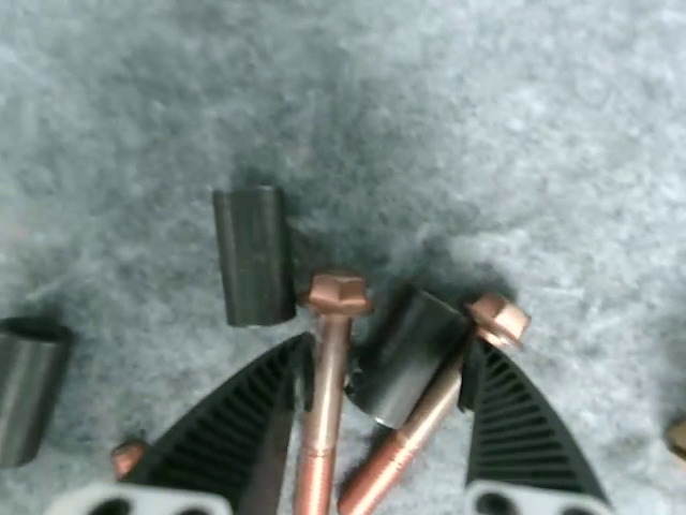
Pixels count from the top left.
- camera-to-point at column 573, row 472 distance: 8.1 cm
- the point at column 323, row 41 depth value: 12.0 cm
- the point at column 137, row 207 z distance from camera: 12.3 cm
